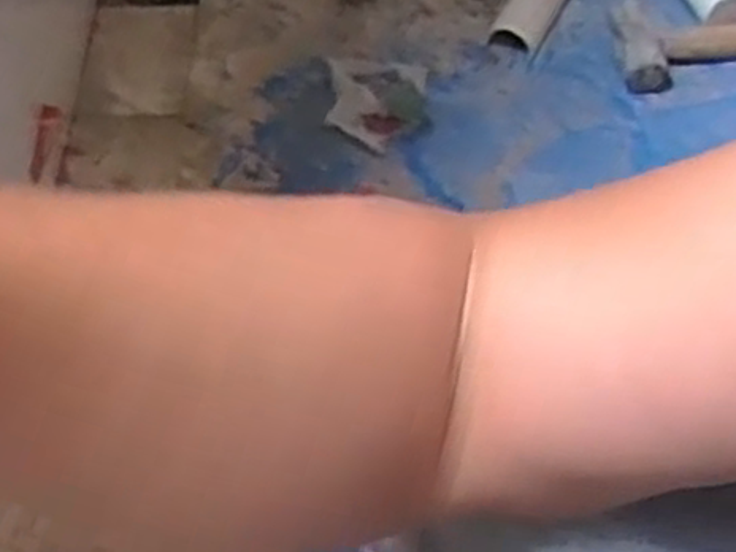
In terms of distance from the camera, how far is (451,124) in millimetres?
1056

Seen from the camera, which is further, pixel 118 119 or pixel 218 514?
pixel 118 119

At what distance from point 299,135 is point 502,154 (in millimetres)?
185

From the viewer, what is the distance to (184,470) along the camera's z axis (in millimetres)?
266

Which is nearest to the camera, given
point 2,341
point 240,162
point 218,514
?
point 2,341

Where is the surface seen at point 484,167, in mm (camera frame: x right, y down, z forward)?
(105, -99, 1053)

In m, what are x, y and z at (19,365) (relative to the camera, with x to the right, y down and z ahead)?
(-0.071, 0.018, 0.233)

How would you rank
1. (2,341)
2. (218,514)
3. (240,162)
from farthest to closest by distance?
(240,162) > (218,514) > (2,341)

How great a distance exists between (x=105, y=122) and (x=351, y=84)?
0.229m

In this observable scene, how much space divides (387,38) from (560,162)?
224 mm

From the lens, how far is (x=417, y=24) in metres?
1.158

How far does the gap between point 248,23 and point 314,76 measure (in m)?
0.116

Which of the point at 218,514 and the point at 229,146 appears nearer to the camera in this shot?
the point at 218,514

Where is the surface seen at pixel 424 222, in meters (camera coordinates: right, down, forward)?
(0.016, -0.015, 0.322)

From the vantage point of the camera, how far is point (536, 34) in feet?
3.740

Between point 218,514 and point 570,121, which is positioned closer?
point 218,514

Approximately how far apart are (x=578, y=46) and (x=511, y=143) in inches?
5.92

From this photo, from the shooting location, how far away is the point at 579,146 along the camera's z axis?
1057mm

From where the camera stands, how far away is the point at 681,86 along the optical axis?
110.1 centimetres

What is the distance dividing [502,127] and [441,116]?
5.6 cm

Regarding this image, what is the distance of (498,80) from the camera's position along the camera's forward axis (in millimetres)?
1120

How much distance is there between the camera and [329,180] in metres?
1.045

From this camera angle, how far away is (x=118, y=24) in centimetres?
114.8
